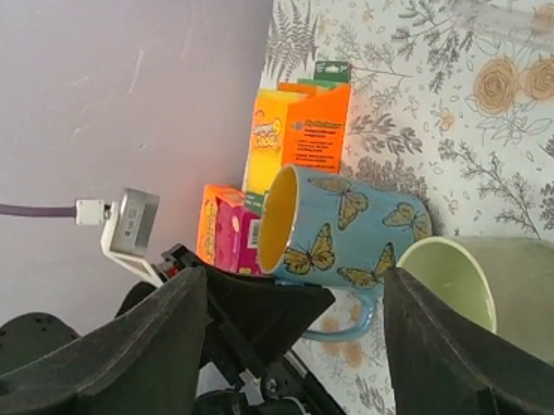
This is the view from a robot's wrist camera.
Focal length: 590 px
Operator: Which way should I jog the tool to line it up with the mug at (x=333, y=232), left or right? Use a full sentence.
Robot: The side of the gripper that the mug at (x=333, y=232) is on is the right.
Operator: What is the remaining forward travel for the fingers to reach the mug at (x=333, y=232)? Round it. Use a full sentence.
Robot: To be level with the mug at (x=333, y=232), the gripper must still advance 17 cm.
